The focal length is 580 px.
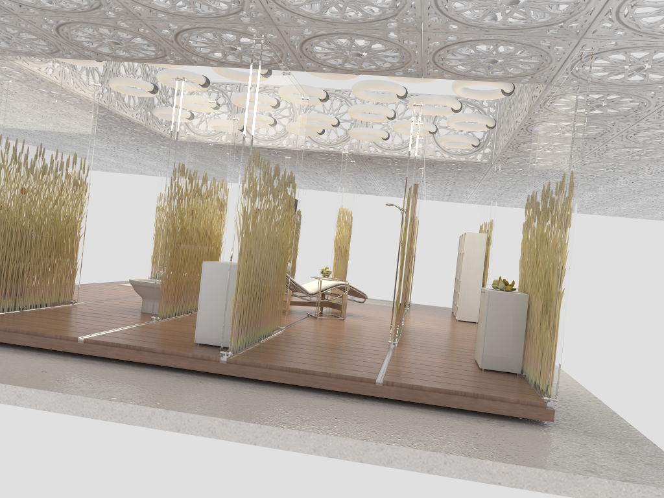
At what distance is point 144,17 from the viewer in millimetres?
5007

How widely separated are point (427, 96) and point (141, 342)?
4812mm

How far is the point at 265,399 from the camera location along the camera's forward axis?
4.12 m

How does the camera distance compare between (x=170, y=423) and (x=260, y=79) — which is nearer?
(x=170, y=423)

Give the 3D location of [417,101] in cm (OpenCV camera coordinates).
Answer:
(113, -196, 764)

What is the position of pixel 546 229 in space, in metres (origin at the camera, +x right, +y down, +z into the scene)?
(1.77, -0.16, 4.73)

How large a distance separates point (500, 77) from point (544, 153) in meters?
0.95

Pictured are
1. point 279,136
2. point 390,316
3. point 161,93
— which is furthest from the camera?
point 161,93

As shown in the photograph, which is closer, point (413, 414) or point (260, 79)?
point (413, 414)

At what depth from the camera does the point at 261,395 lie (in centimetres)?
419

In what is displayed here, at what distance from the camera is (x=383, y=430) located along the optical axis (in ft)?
12.0

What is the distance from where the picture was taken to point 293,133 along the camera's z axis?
587 centimetres

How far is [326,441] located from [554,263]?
2.18 meters

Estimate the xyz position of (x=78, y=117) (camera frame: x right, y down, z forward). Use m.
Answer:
(-2.82, -1.46, 6.41)

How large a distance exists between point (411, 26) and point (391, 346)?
3.18 meters

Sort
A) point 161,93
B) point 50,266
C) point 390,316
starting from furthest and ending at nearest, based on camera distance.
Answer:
point 161,93 → point 390,316 → point 50,266

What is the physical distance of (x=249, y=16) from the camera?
15.6 feet

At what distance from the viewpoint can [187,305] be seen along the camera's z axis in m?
6.79

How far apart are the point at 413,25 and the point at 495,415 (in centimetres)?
310

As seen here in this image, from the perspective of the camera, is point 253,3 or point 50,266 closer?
point 253,3

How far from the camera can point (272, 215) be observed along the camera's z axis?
5419 mm

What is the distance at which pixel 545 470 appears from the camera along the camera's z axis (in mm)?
3256

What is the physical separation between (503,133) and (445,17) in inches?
207
